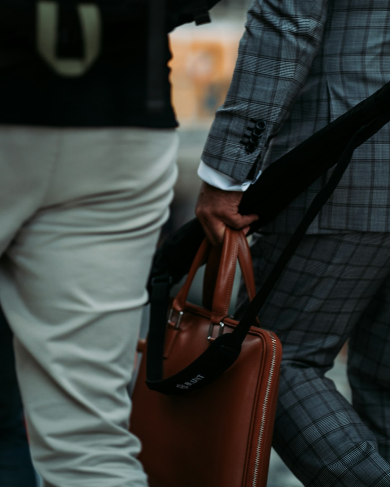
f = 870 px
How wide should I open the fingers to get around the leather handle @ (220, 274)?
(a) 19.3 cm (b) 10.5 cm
b
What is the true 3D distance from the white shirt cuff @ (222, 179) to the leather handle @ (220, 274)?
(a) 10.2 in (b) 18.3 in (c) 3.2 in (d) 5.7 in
d
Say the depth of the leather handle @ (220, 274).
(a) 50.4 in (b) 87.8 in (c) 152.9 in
a
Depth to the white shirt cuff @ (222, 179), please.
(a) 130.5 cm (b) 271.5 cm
a
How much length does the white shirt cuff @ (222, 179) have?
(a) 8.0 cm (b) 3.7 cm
a
